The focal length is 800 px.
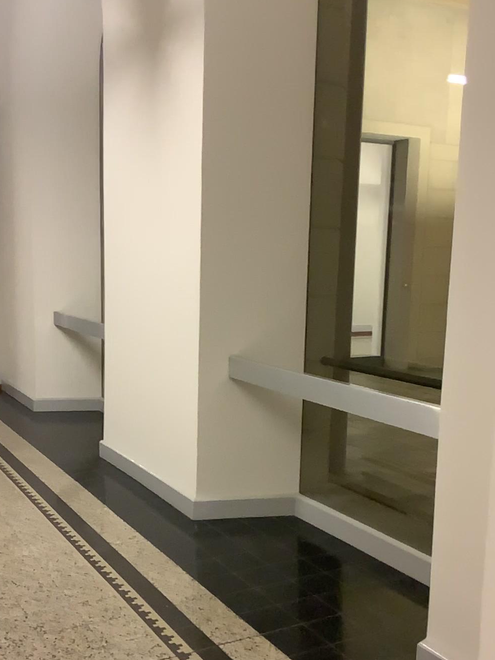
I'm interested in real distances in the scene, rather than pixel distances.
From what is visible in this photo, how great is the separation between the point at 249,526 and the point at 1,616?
1.58 meters

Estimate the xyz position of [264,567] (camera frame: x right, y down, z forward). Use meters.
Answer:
(0.08, 1.17, 3.86)

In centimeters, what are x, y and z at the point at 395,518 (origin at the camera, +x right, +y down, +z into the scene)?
(82, 104, 434)

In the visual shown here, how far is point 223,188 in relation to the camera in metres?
4.45

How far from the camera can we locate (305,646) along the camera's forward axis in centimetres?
306

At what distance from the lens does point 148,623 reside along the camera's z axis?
323 centimetres

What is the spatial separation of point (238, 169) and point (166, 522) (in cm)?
202

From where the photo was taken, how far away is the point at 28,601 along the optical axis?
3390 millimetres

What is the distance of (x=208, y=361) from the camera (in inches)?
177

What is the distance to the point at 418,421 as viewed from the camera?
10.3 ft

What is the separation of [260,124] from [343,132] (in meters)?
0.57

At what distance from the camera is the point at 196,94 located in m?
4.42

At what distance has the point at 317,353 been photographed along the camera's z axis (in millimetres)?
4754

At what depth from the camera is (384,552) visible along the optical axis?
390 cm

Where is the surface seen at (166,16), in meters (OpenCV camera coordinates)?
(-0.46, -1.79, 4.64)

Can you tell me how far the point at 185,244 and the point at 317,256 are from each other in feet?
2.50
